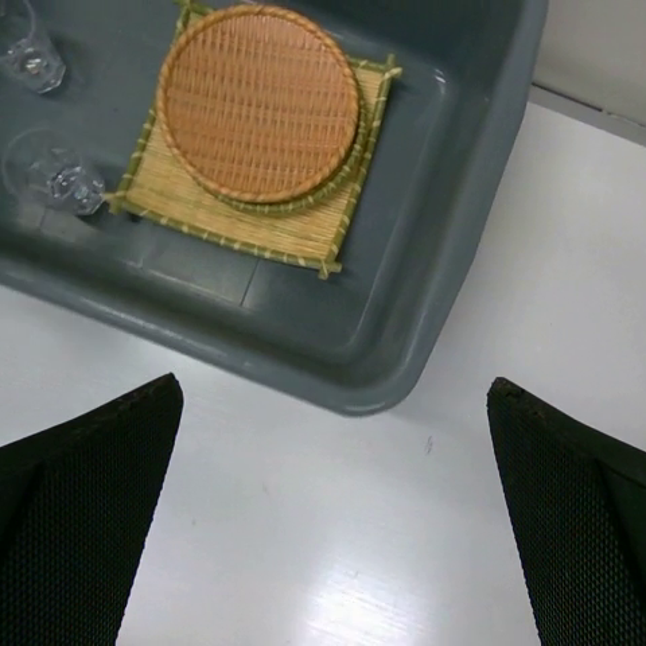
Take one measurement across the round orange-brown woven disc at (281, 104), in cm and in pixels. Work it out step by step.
Actual size ≈ 17.9 cm
Opposite edges: (156, 104), (358, 104)
Size in the image = 358 - 156 = 202 px
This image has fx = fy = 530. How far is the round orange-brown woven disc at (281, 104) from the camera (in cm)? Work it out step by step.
Depth = focal length * actual size / size in the image = 530 * 17.9 / 202 = 47.0 cm
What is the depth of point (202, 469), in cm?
49.3
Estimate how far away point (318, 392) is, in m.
0.362
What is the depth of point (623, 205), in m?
0.539
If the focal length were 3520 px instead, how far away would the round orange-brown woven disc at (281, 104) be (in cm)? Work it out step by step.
Depth = focal length * actual size / size in the image = 3520 * 17.9 / 202 = 311.9 cm
